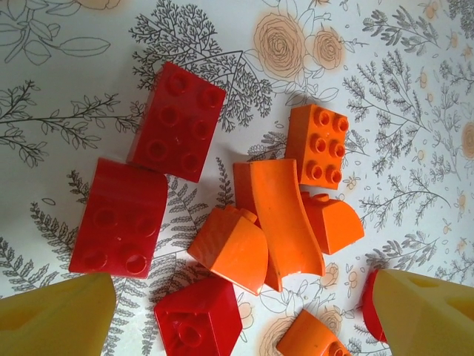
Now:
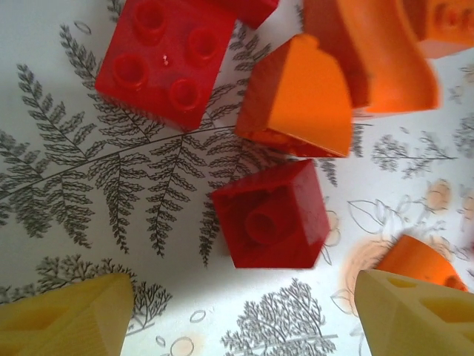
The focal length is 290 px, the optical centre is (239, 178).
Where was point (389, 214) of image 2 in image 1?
[292, 296]
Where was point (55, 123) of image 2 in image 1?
[25, 276]
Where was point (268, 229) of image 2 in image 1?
[193, 336]
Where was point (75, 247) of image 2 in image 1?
out of view
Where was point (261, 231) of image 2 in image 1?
[189, 337]
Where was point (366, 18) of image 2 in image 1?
[265, 173]
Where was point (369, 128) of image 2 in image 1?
hidden
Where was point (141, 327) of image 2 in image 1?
out of view
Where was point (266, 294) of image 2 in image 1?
out of view
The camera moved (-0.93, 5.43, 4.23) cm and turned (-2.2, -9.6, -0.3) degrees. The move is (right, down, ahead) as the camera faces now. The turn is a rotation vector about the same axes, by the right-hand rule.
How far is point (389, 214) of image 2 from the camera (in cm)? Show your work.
In image 1: (292, 296)
Lens distortion: small
Without the rotation = (292, 296) rotated by (2.2, 9.6, 0.3) degrees = (342, 289)
Parallax in y = 289 − 214 = 75 px
Pixels from centre = 289 − 178 = 111 px
Depth = (focal length × move down − pixels from centre × move ahead) ÷ parallax = (290 × 5.43 − 111 × 4.23) ÷ 75 = (1574.7 − 469.53) ÷ 75 = 1105.17 ÷ 75 = 14.7 cm
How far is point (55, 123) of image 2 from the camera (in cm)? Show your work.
In image 1: (25, 276)
Lens distortion: small
Without the rotation = (25, 276) rotated by (2.2, 9.6, 0.3) degrees = (94, 254)
Parallax in y = 254 − 123 = 131 px
Pixels from centre = 254 − 178 = 76 px
Depth = (focal length × move down − pixels from centre × move ahead) ÷ parallax = (290 × 5.43 − 76 × 4.23) ÷ 131 = (1574.7 − 321.48) ÷ 131 = 1253.22 ÷ 131 = 9.6 cm
